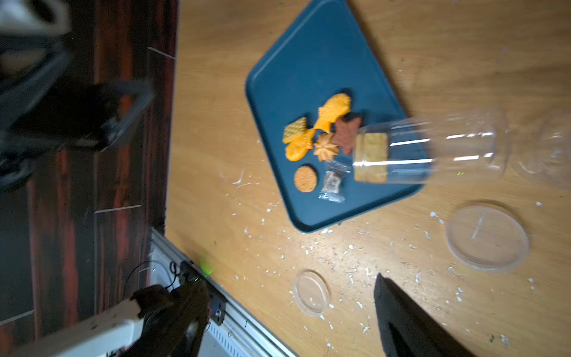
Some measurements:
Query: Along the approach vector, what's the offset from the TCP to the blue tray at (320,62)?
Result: 29.4 centimetres ahead.
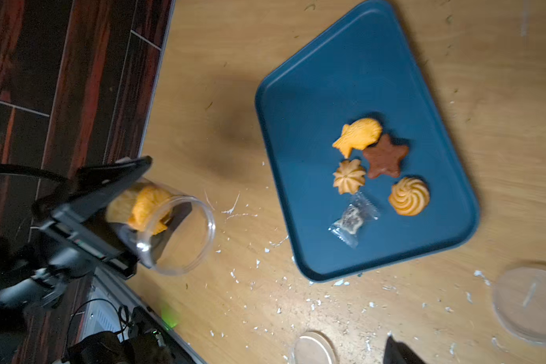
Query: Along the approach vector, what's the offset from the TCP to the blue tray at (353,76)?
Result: 32.9 centimetres ahead.
